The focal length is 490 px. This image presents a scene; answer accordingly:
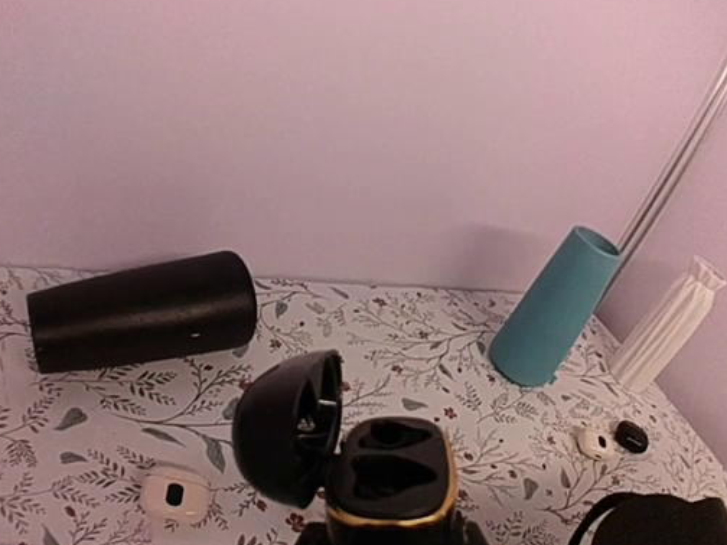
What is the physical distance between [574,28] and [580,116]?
142 millimetres

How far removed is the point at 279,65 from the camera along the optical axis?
464 mm

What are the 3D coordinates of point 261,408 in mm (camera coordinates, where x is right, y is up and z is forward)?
(-17, -22, 77)

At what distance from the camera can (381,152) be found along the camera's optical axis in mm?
574

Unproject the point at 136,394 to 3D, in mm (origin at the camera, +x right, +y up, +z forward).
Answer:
(-208, -108, 408)

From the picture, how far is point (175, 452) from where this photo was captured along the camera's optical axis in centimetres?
37.7

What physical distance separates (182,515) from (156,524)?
0.03 m

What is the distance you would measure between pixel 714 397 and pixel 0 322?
41.35 inches

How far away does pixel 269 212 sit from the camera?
569 millimetres

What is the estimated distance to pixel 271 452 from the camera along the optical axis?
73mm

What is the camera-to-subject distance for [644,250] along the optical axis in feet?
2.84

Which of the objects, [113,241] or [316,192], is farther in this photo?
[316,192]

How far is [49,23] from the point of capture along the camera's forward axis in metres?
0.34

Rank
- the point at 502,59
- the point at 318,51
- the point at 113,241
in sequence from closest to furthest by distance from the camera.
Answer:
the point at 318,51 → the point at 113,241 → the point at 502,59

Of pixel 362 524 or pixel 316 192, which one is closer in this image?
pixel 362 524

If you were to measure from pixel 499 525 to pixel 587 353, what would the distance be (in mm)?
435

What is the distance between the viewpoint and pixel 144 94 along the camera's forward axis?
1.401 feet

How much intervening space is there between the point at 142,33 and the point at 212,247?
260 mm

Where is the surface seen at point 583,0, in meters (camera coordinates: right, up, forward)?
(0.276, 0.354, 0.524)

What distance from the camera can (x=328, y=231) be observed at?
618 millimetres

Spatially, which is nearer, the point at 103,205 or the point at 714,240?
the point at 103,205

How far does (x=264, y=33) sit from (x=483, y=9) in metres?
0.25

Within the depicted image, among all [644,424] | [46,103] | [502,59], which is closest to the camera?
[46,103]
